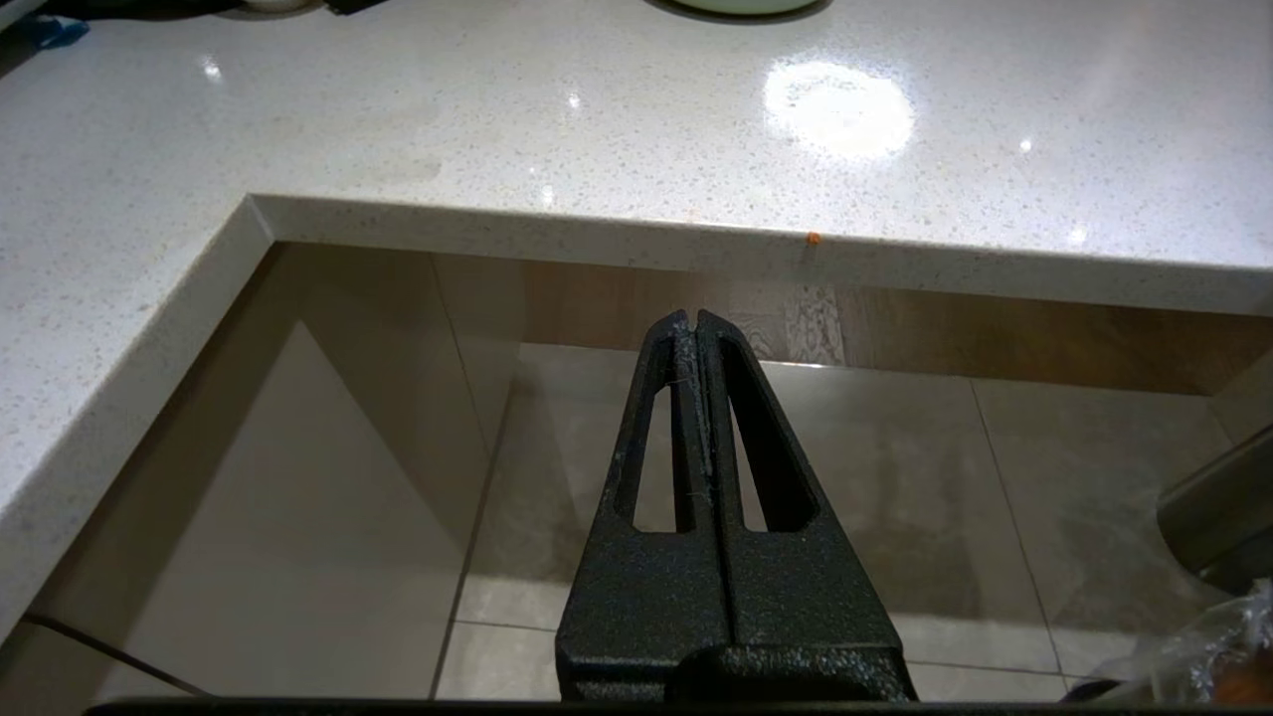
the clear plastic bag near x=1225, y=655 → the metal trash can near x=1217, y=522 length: 45.0 cm
